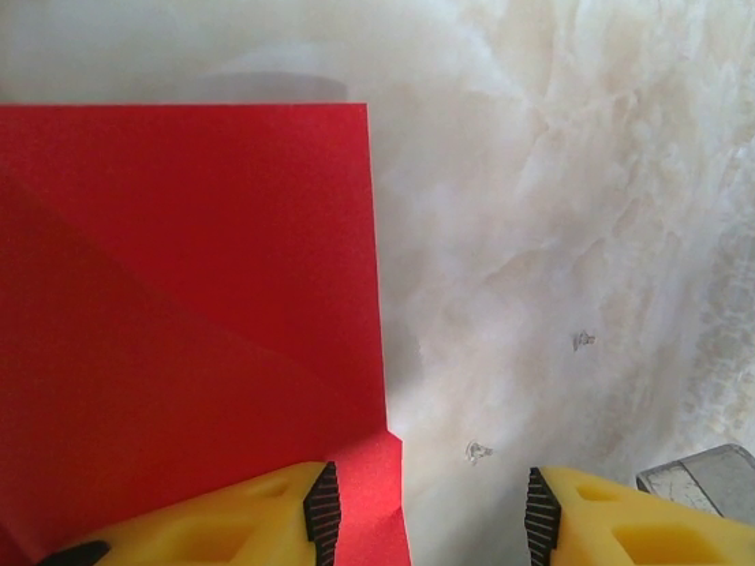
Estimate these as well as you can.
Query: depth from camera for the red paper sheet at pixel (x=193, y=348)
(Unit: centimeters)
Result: 7.1 cm
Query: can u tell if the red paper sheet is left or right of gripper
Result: left
